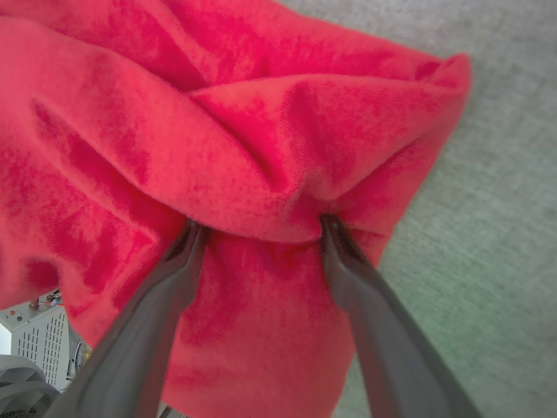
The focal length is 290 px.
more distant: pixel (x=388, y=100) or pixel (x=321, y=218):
pixel (x=321, y=218)
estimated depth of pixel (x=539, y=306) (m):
0.085
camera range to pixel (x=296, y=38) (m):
0.078
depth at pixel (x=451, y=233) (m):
0.088
